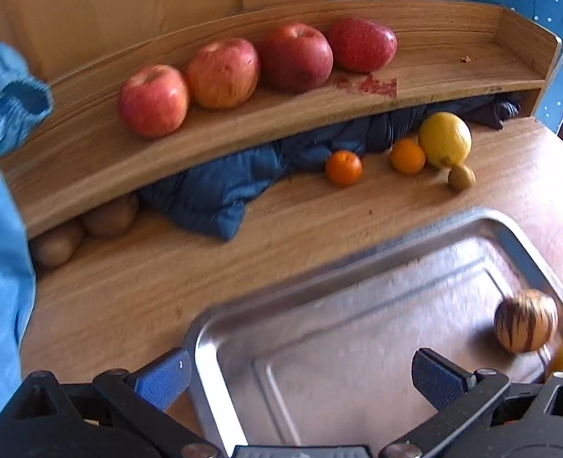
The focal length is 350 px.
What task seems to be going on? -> The gripper seems to be picking up or placing fruit around the metal tray.
What's the camera's distance to the wooden shelf near 438,82? I need it in centimeters. Roughly is fine. -> Maybe 32 cm.
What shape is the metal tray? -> The metal tray is rectangular with rounded corners.
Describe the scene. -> A gripper is held over a wooden surface with a metal tray on it, and a striped, cream-colored round fruit sits at the tray's right side. Behind the tray are small orange fruits, a yellow fruit and a small brown one, with dark blue fabric bunched under a raised wooden shelf. Four red apple-like fruits are lined up on the shelf, and light blue fabric hangs at the left edge.
